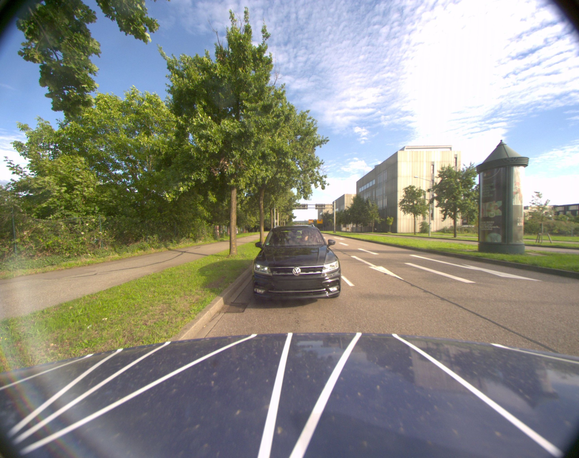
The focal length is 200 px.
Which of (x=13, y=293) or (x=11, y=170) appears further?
(x=11, y=170)

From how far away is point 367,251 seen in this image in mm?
13379

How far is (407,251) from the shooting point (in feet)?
41.5

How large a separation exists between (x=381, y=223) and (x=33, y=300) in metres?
74.3

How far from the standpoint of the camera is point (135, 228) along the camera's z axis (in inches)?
490

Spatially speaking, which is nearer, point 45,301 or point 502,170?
point 45,301

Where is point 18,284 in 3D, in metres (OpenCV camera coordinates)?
(-7.29, 1.41, 5.44)

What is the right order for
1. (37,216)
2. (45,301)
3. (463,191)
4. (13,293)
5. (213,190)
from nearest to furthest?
(45,301)
(13,293)
(37,216)
(213,190)
(463,191)

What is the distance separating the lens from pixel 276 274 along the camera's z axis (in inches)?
146

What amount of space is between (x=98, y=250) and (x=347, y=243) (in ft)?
58.5

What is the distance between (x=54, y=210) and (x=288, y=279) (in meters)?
11.3

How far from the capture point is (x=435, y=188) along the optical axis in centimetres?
3147

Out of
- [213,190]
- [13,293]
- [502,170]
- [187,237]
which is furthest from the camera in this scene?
[187,237]

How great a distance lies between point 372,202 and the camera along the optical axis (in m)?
69.1

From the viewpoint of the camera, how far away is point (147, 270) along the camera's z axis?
25.1ft

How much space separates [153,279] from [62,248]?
152 inches

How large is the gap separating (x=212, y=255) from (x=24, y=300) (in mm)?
7736

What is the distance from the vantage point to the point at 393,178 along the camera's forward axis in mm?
61143

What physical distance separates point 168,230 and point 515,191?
19.5 metres

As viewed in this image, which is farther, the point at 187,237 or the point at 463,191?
the point at 463,191

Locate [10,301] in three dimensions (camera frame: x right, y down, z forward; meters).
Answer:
(-5.87, 1.48, 4.26)

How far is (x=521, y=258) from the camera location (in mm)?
8400

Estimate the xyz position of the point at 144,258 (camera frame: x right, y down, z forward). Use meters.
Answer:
(-7.27, 1.34, 10.10)
